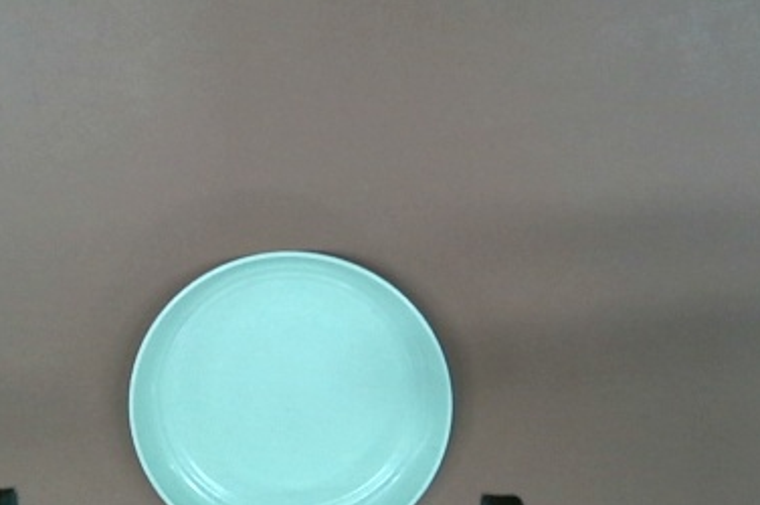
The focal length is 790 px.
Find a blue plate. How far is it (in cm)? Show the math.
Pixel: (292, 396)
Edge pixels: (130, 406), (451, 406)
Span in pixels = 451 - 130 = 321 px
Physical span ~ 19.8 cm
Distance from the camera = focal length * physical span / span in pixels = 790 * 19.8 / 321 = 48.7 cm
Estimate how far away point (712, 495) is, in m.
0.510
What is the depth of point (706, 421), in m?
0.503
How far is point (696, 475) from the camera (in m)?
0.508
